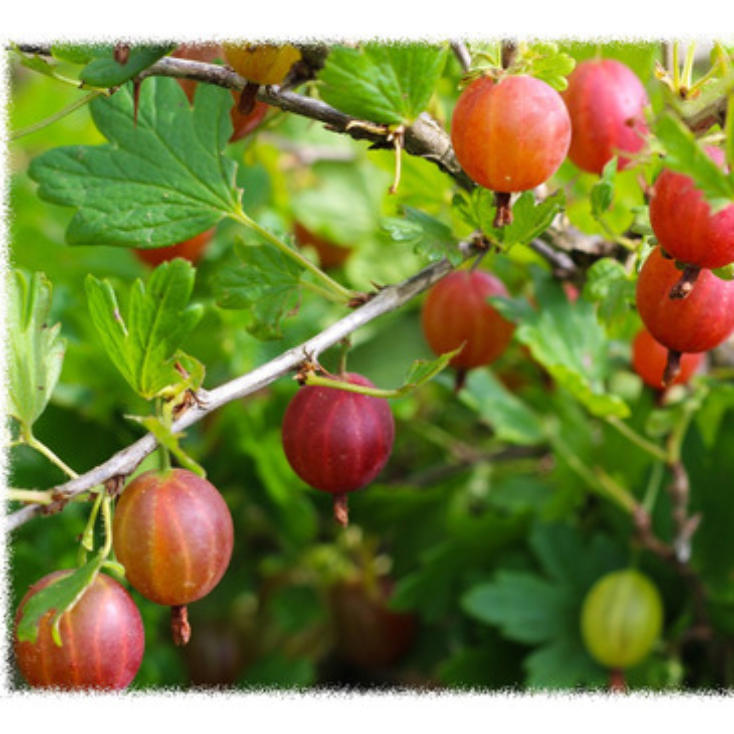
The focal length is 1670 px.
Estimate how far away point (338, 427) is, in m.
0.254
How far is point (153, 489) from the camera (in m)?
0.236
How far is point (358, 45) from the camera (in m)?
0.243
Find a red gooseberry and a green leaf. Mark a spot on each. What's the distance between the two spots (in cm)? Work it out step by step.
Red gooseberry: pixel (173, 539), depth: about 23.4 cm
Green leaf: pixel (145, 169), depth: about 27.5 cm
Difference in the image plane: about 5.8 cm
Depth difference = 27.5 - 23.4 = 4.1 cm
Total distance = sqrt(difference in the image plane^2 + depth difference^2) = sqrt(5.8^2 + 4.1^2) = 7.1 cm
